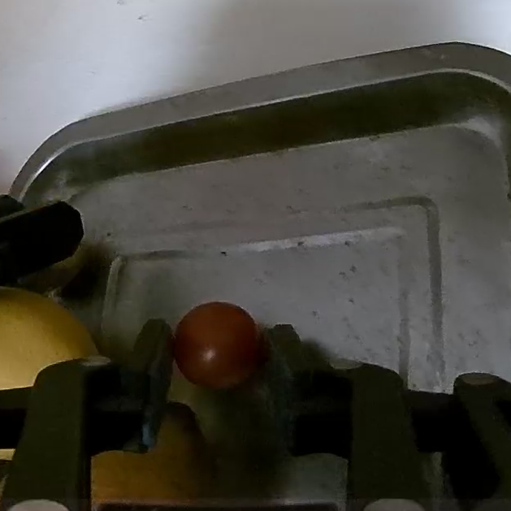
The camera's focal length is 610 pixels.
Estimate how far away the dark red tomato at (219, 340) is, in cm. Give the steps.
True span: about 2.0 cm
Edge pixels: (219, 302), (219, 388)
Span in the image = 388 - 302 = 86 px
Distance from the camera = focal length * true span / span in the image = 610 * 2.0 / 86 = 14.2 cm
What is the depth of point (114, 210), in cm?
22.4
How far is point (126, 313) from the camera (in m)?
0.202
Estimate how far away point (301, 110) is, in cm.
19.2
